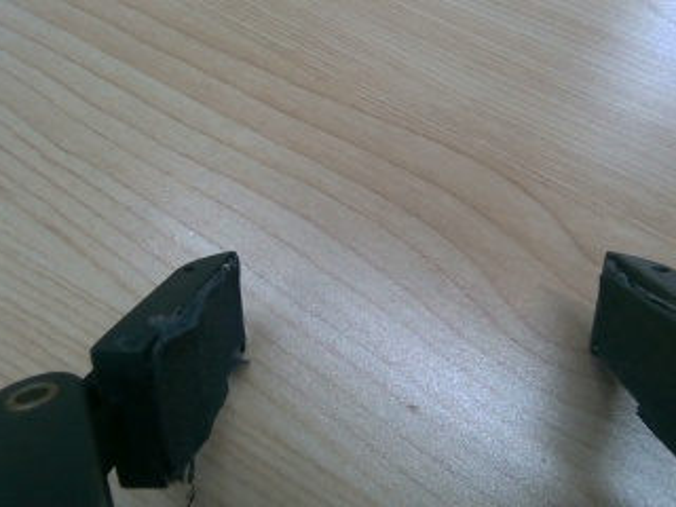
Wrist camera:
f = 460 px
The z-distance from the camera to the surface at (292, 79) is 14.5 cm.
In camera coordinates, the surface at (410, 36) has a depth of 15.2 cm.
The distance between the camera and the surface at (579, 233) comes out to 11.4 cm.
Of the surface at (322, 423) and the surface at (178, 129), the shallower in depth is the surface at (322, 423).
Taking depth into account, the surface at (11, 241) and the surface at (410, 36) are 13.1 cm apart.
